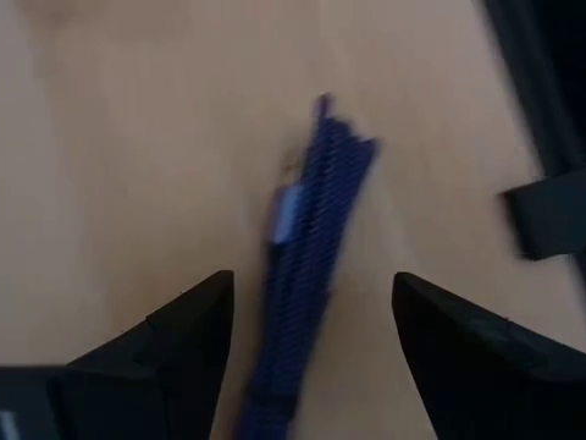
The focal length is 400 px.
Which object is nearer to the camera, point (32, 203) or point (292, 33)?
point (32, 203)

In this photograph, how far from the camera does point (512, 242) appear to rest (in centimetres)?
14.4

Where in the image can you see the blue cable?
(309, 232)

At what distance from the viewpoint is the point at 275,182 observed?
12.5 centimetres

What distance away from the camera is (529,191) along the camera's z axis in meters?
0.14

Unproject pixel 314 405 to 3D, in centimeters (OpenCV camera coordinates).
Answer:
(0.6, 5.6, 11.9)

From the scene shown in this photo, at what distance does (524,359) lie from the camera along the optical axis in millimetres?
62

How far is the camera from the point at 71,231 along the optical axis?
109mm

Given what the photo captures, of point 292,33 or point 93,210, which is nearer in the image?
point 93,210

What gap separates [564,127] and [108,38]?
164mm

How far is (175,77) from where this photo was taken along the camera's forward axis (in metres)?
0.12

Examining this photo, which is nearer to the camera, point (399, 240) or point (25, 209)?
point (25, 209)

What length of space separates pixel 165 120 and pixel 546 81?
0.470 ft

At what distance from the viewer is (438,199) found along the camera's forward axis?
5.45 inches

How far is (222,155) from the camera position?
12.2 cm

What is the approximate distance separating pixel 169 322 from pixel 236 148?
0.217ft

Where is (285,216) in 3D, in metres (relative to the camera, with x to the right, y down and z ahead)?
(-0.002, -0.001, 0.116)
